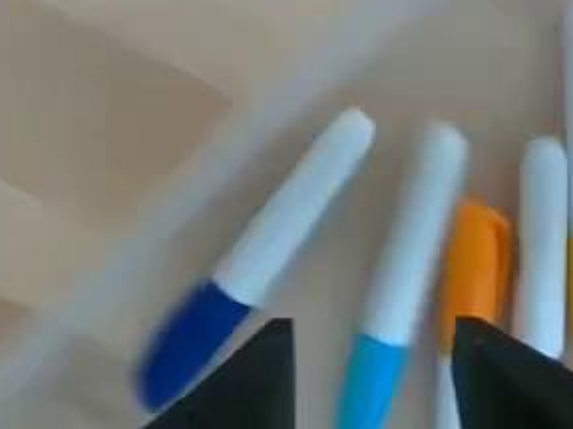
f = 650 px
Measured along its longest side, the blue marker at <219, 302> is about 3.6 inches.
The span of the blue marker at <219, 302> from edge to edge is 0.5 inches.
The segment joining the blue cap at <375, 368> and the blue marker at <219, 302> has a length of 1.6 inches.
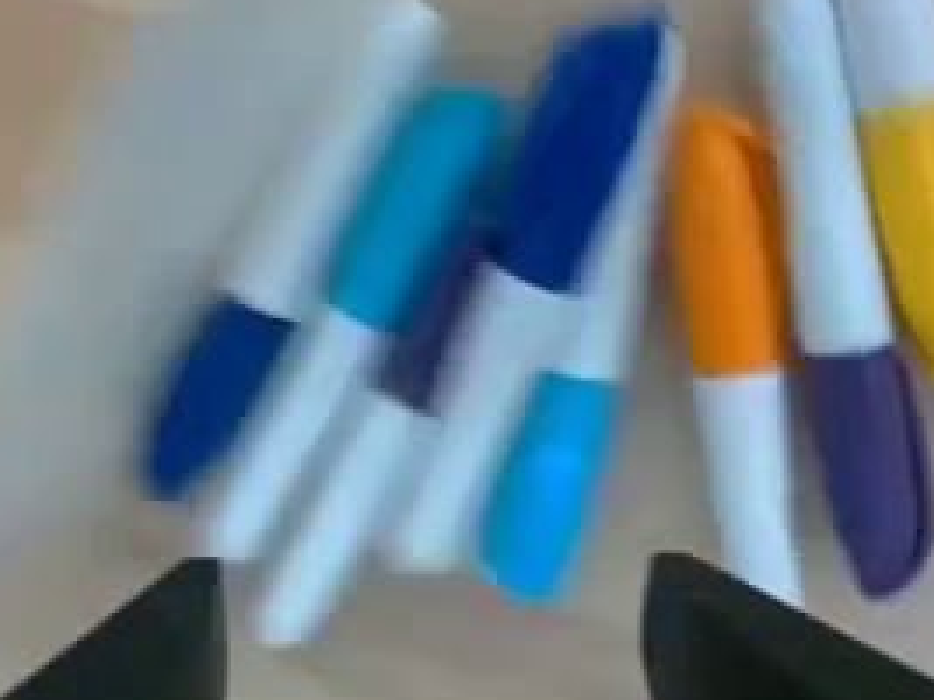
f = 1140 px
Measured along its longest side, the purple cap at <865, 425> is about 1.4 inches.
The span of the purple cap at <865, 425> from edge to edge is 0.5 inches.
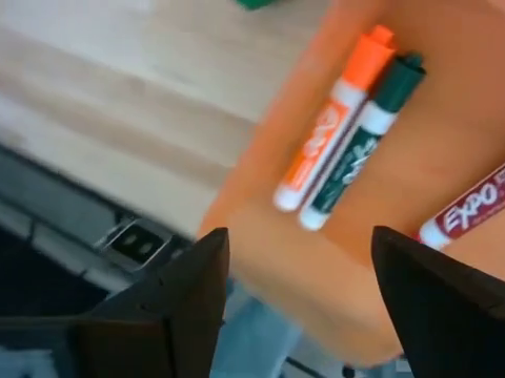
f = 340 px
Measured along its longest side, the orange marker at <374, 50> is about 4.5 inches.
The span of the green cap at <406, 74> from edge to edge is 0.6 inches.
